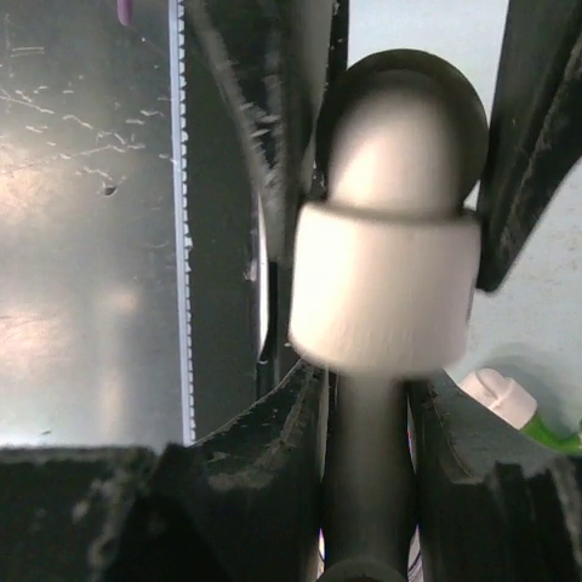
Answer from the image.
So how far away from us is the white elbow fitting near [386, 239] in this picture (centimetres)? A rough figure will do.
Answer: 9
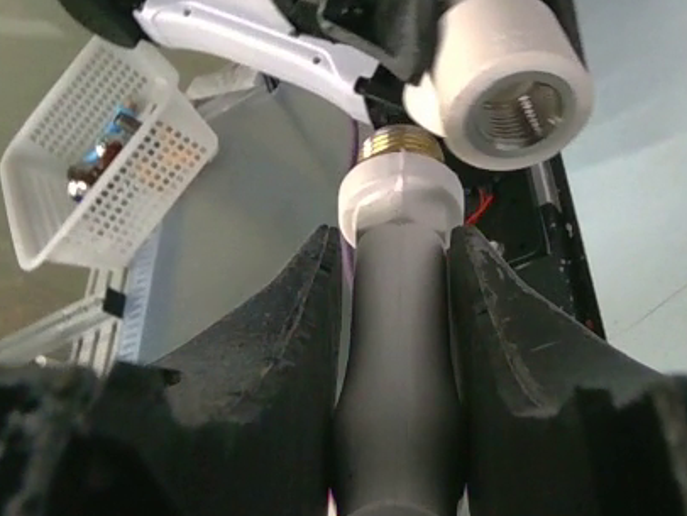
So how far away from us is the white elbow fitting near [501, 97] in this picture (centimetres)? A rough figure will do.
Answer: 17
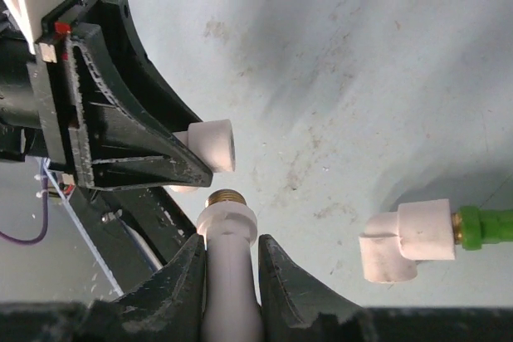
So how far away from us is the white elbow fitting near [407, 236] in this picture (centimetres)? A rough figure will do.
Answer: 22
